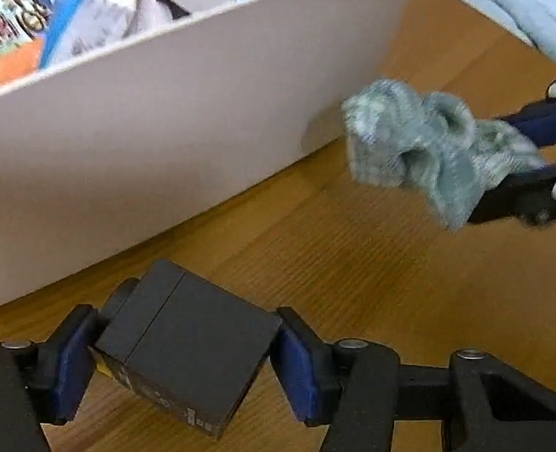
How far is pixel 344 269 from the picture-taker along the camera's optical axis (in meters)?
0.238

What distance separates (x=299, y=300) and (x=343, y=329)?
2.2 centimetres

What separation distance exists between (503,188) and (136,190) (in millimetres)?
130

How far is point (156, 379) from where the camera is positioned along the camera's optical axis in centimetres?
11.7

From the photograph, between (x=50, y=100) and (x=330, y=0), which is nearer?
(x=50, y=100)

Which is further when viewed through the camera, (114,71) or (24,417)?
(114,71)

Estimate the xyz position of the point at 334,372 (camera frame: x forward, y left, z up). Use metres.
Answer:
(0.106, -0.012, -0.029)

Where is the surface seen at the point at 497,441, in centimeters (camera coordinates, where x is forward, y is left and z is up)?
(7.0, -3.3, -3.1)

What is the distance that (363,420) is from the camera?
8.0 centimetres

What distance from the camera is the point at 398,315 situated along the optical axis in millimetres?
227

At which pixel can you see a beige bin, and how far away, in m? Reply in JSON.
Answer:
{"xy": [57, 178], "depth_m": 0.159}

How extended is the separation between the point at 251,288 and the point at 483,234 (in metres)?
0.117

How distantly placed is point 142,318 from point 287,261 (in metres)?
0.119

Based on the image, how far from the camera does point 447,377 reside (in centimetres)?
9.6

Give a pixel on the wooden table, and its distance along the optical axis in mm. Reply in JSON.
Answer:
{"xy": [371, 265], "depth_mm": 239}

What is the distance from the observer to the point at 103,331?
0.406ft

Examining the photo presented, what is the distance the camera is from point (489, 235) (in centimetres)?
25.4

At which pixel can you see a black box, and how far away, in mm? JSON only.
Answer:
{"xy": [183, 356], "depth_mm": 121}

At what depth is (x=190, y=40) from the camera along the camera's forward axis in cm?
14.8

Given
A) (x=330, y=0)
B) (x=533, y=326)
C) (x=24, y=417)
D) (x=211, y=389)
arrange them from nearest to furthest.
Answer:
(x=24, y=417) < (x=211, y=389) < (x=330, y=0) < (x=533, y=326)
